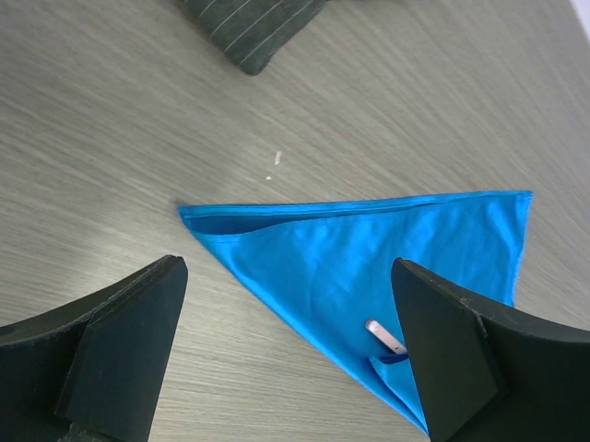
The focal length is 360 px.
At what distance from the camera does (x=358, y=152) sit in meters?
0.332

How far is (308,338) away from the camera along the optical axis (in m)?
0.342

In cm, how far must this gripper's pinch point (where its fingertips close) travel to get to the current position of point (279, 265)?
15.5

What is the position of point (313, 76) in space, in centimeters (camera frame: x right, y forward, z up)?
(1.5, 29.2, 11.8)

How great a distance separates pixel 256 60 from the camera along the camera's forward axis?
0.229 metres

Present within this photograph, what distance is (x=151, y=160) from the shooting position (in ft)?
0.803

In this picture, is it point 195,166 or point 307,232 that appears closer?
point 195,166

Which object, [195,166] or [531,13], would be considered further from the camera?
[531,13]

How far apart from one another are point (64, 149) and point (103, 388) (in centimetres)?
18.4

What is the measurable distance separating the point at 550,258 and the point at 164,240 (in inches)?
23.16

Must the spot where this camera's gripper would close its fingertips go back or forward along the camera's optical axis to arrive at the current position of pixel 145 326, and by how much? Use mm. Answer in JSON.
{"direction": "back", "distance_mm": 40}

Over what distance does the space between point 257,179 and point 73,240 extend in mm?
134

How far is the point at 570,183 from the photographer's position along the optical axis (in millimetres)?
547

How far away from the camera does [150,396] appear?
0.113 m

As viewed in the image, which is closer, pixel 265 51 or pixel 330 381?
pixel 265 51

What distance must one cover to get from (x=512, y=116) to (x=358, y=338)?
0.326m

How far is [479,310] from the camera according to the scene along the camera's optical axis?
0.290ft

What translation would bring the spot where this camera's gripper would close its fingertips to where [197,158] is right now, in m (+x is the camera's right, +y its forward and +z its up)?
(-0.067, 0.111, 0.064)

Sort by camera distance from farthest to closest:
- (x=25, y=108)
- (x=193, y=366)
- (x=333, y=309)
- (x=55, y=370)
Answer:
1. (x=333, y=309)
2. (x=193, y=366)
3. (x=25, y=108)
4. (x=55, y=370)

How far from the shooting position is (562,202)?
54.9cm

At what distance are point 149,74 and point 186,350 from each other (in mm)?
206

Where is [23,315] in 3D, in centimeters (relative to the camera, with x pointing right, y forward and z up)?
(-17.2, 22.6, -5.8)

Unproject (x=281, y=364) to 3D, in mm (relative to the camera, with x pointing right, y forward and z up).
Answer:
(-13, 339, -133)

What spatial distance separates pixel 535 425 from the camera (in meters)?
0.067

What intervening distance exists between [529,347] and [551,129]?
54.6 centimetres

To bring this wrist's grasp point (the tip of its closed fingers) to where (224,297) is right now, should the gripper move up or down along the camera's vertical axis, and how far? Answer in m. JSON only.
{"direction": "down", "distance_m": 0.043}

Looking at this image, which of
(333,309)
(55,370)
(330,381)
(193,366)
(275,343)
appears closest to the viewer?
(55,370)
